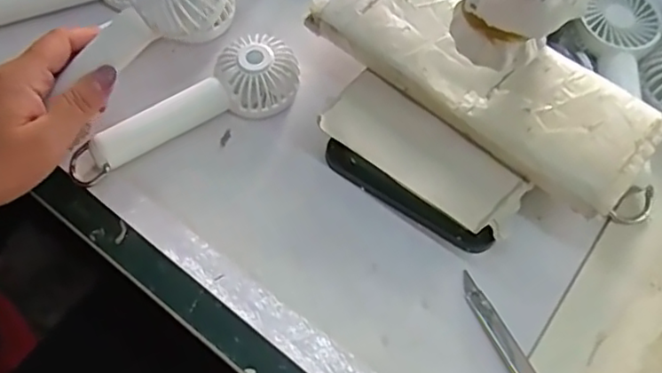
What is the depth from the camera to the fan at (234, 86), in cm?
41.0
